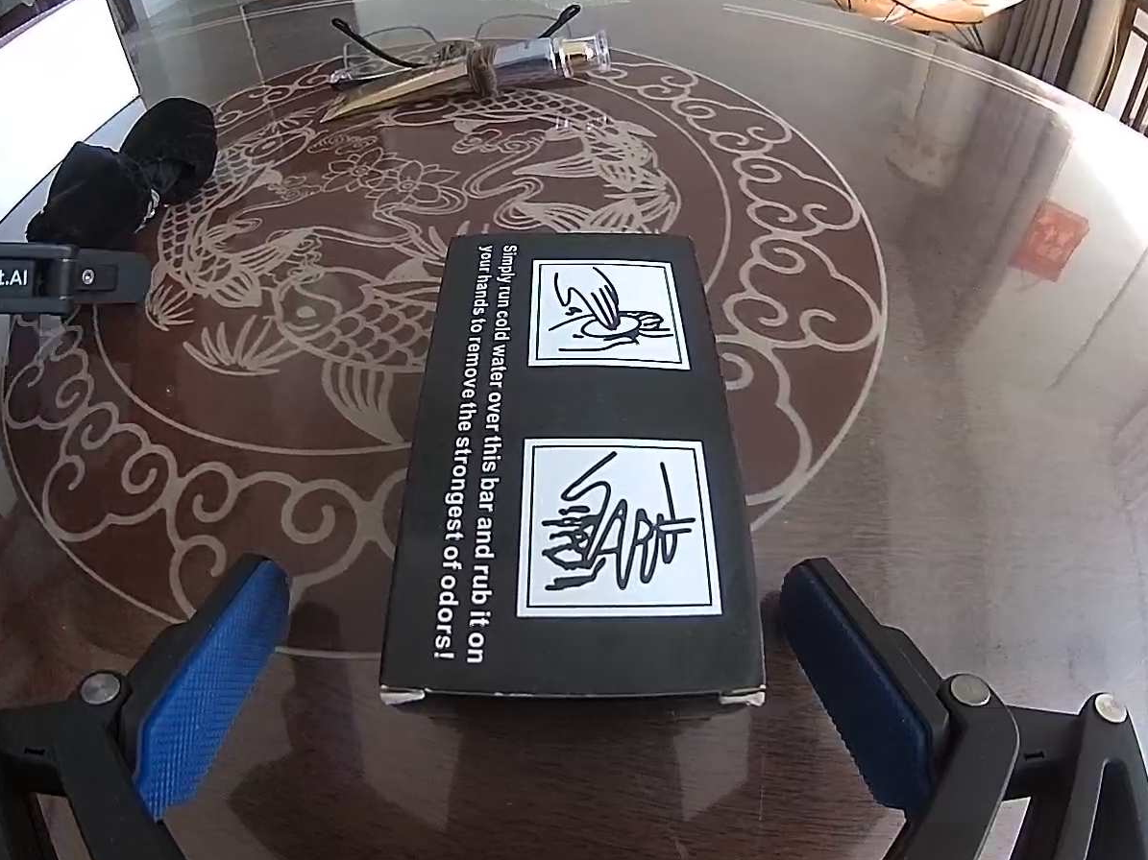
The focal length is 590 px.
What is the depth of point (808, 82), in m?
0.264
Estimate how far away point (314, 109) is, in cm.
26.1
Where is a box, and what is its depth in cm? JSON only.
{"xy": [575, 553], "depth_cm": 8.5}
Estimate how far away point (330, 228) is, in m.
0.195
